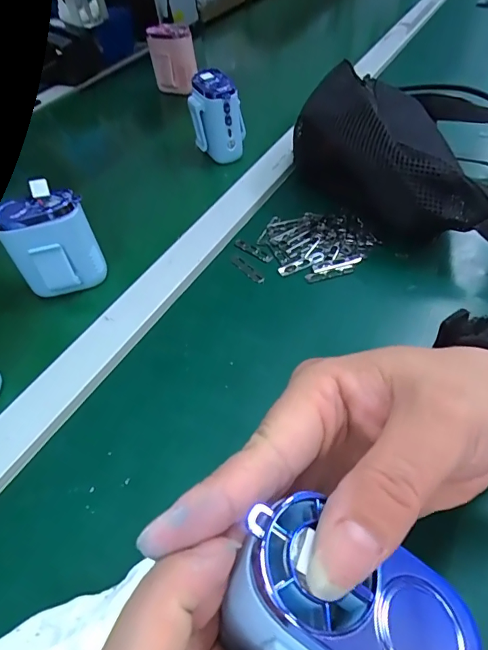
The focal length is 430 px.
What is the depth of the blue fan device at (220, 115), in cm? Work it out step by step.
Edge pixels: (206, 69), (227, 164)
True span ≈ 11.3 cm
Span in pixels = √((227 - 206)² + (164 - 69)²) = 97 px
Depth = focal length × true span / span in pixels = 430 × 11.3 / 97 = 50.1 cm
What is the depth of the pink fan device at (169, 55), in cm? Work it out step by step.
Edge pixels: (166, 23), (179, 94)
True span ≈ 10.7 cm
Span in pixels = √((179 - 166)² + (94 - 23)²) = 72 px
Depth = focal length × true span / span in pixels = 430 × 10.7 / 72 = 63.9 cm
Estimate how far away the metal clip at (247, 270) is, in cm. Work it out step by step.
Edge pixels: (233, 257), (262, 283)
True span ≈ 3.5 cm
Span in pixels = √((262 - 233)² + (283 - 257)²) = 39 px
Depth = focal length × true span / span in pixels = 430 × 3.5 / 39 = 38.6 cm
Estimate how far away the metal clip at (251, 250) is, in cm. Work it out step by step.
Edge pixels: (235, 241), (272, 260)
True span ≈ 3.9 cm
Span in pixels = √((272 - 235)² + (260 - 241)²) = 42 px
Depth = focal length × true span / span in pixels = 430 × 3.9 / 42 = 39.9 cm
